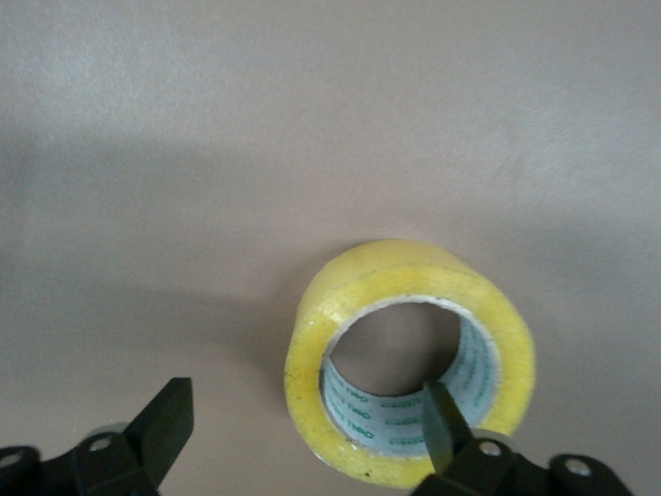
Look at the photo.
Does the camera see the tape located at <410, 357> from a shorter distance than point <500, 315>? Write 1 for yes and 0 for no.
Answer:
0
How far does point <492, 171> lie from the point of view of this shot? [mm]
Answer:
~199 mm
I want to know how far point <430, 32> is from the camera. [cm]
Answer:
~18.5 cm
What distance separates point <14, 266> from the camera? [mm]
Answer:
~209 mm
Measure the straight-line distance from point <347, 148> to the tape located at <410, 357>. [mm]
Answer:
~118 mm
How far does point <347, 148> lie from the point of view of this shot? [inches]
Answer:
~7.7 in
